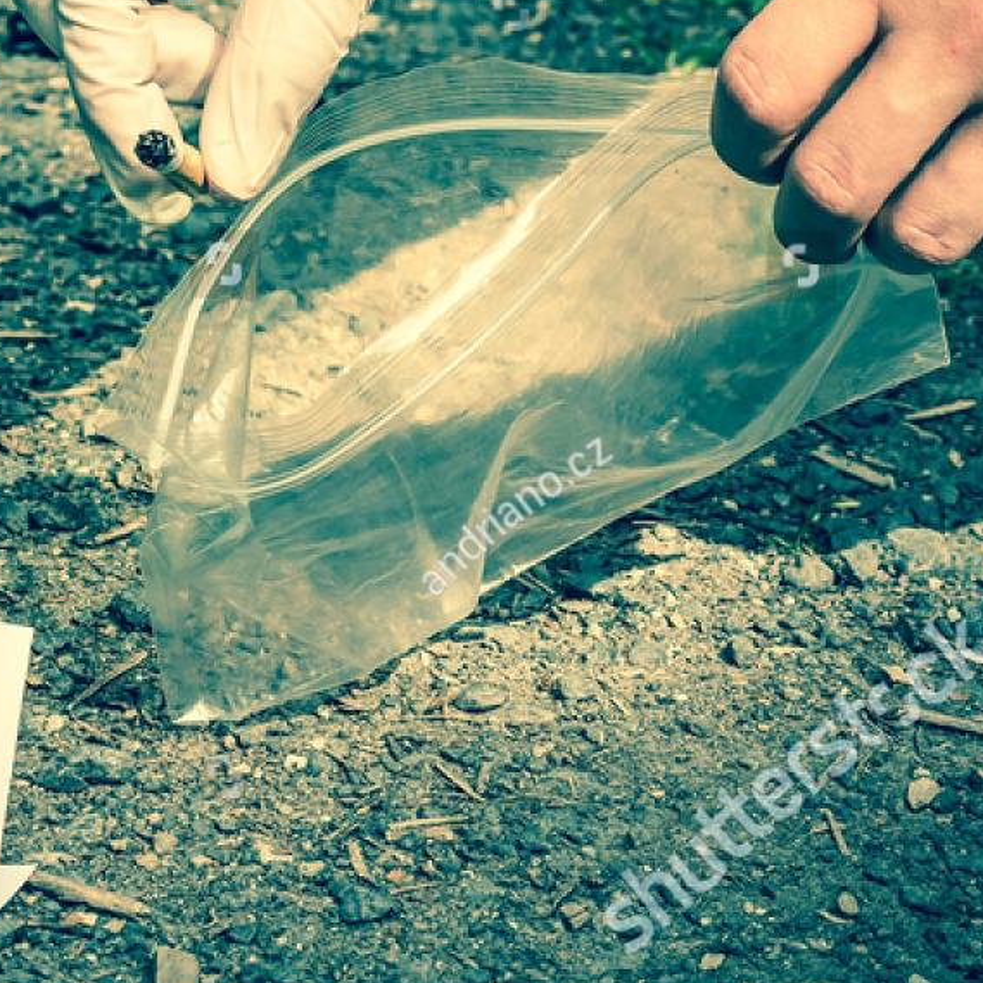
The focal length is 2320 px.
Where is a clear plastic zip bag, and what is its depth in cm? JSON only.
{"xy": [469, 365], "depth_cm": 60.1}
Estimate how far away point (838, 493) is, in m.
0.618
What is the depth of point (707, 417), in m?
0.609
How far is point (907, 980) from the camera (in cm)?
50.2
